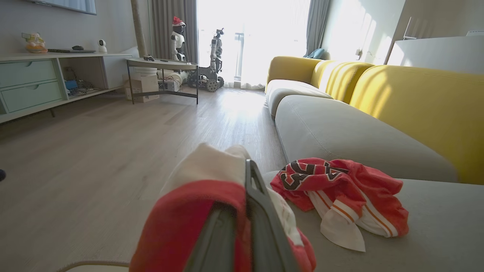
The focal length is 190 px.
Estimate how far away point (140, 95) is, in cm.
218.1
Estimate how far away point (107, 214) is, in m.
0.75
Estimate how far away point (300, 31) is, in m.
3.50
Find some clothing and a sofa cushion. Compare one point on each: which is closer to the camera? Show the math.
Clothing: pixel (337, 186), depth ≈ 31.1 cm
Sofa cushion: pixel (328, 131), depth ≈ 81.2 cm
Comparison: 31.1 < 81.2
Closer to the camera: clothing
